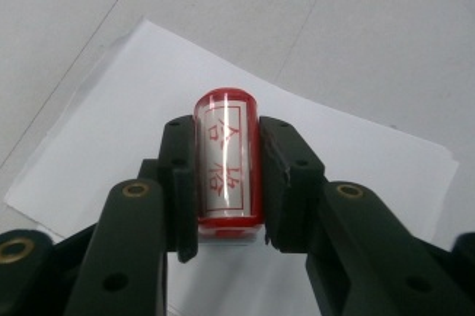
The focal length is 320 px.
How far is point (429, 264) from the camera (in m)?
0.057
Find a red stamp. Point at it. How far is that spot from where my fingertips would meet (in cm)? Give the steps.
Where the fingertips would meet: at (218, 161), depth ≈ 10.8 cm
Red stamp: at (228, 165), depth ≈ 10.3 cm
Forward = object depth - fingertip depth = 10.3 - 10.8 = -0.5 cm
Right of the fingertips ≈ 0.3 cm
Down from the fingertips ≈ 0.2 cm
Straight-line distance = √(forward² + right² + down²) = √((-0.5)² + 0.3² + 0.2²) = 0.6 cm
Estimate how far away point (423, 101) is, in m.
0.144
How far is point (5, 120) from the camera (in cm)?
14.6
